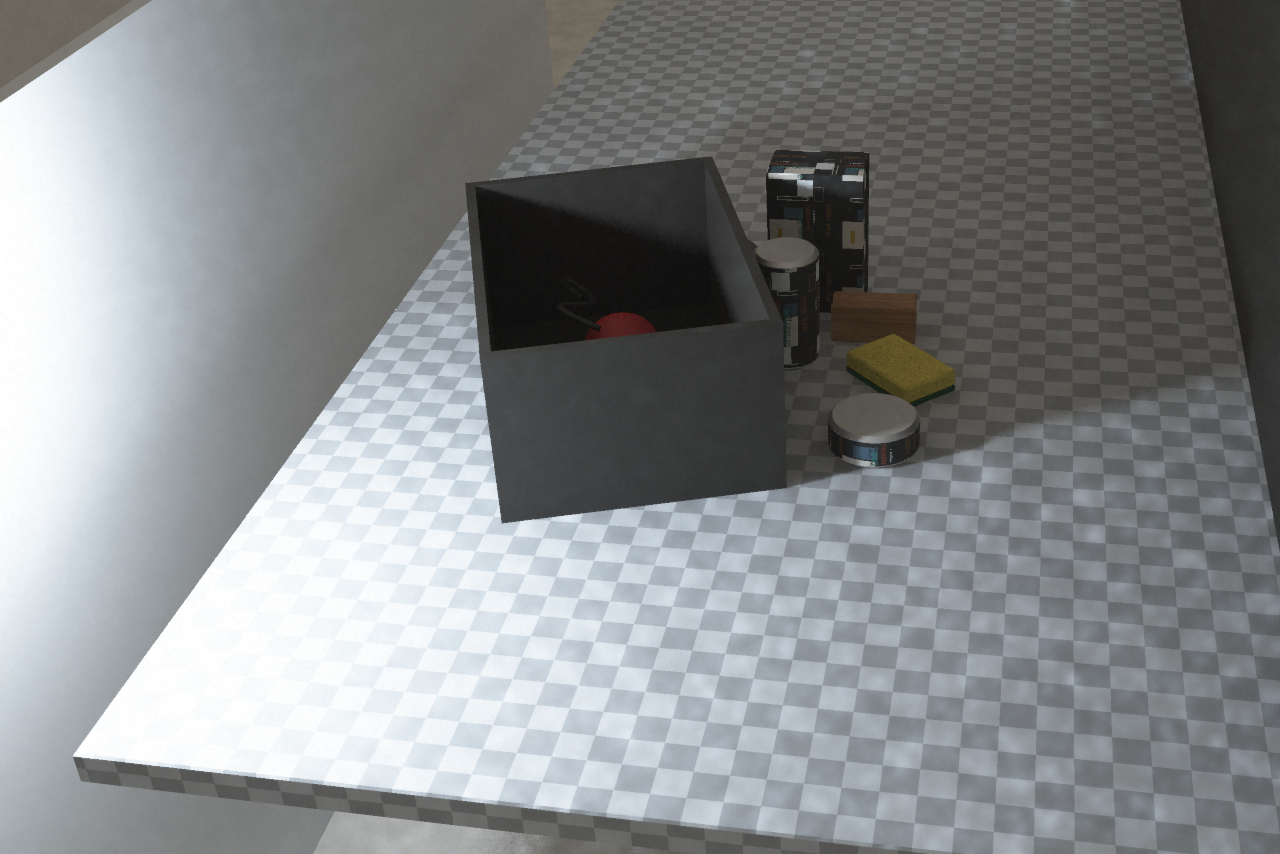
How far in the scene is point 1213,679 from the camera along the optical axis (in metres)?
1.235

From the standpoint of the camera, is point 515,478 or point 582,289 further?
point 582,289

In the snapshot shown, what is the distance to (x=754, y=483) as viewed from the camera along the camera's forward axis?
1483 mm

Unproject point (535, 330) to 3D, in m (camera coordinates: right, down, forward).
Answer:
(-0.113, -0.104, 1.773)

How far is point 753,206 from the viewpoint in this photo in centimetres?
201.7

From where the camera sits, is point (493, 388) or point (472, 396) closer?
point (493, 388)

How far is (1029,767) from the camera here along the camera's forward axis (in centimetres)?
116.9

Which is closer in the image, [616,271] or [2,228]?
[2,228]

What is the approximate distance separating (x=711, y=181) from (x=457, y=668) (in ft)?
2.029

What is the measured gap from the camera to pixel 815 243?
5.673ft

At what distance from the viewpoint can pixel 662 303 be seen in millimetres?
1794

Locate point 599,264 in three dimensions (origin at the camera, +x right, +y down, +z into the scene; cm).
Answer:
(-4.3, -17.4, 176.1)

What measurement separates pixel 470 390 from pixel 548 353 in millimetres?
307

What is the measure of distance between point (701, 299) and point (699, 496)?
37.5 centimetres

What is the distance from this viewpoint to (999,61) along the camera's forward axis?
2394mm

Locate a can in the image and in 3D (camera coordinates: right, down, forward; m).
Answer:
[794, 295], at (0.153, -0.130, 1.621)

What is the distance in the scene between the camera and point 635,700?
1.257 meters

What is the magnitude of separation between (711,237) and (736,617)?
530 millimetres
